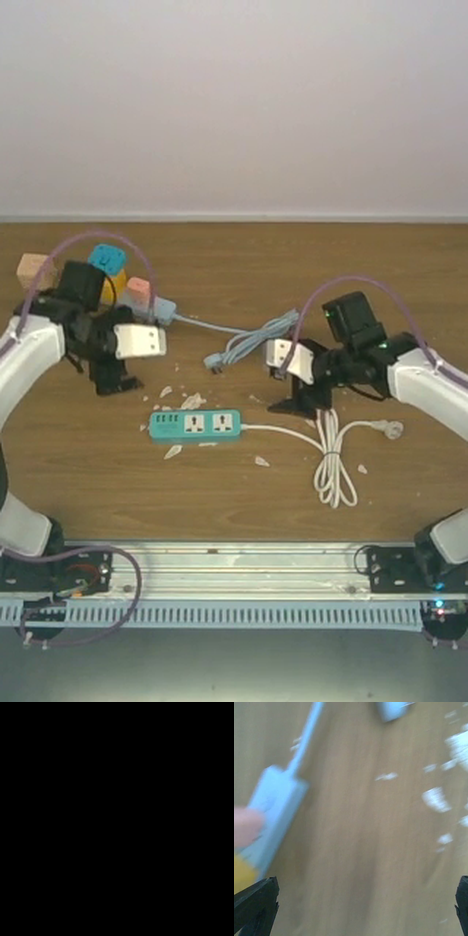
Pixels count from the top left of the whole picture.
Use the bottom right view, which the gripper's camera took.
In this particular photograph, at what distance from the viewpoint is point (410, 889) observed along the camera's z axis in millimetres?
194

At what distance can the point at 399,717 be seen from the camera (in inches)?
7.60

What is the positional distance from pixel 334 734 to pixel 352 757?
1.40 inches

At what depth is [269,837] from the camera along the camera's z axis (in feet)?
0.728

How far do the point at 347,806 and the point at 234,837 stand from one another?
0.120 meters

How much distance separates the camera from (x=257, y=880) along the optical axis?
0.244 m

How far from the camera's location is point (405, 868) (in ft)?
0.640

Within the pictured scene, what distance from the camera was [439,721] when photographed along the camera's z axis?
18.0 cm

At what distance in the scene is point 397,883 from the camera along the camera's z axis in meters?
0.199

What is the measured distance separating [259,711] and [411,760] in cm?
20.6

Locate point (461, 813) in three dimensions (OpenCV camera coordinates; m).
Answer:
(0.106, -0.005, 0.175)

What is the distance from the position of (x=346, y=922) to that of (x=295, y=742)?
0.733 ft

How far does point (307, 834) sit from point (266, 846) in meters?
0.047

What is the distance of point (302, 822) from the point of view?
23.7 cm

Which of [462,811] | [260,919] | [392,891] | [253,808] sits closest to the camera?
[260,919]

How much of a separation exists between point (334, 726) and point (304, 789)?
0.080 meters

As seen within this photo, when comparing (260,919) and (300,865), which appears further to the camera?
(300,865)

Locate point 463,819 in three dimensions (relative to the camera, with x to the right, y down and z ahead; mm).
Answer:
(107, 1, 175)

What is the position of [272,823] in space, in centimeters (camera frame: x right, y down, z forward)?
(-8.6, 0.5, 21.8)

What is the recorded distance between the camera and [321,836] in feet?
0.749

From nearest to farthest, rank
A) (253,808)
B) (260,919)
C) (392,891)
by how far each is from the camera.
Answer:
(260,919)
(392,891)
(253,808)

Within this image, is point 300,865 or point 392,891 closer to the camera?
point 392,891

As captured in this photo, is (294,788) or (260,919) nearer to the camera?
(260,919)
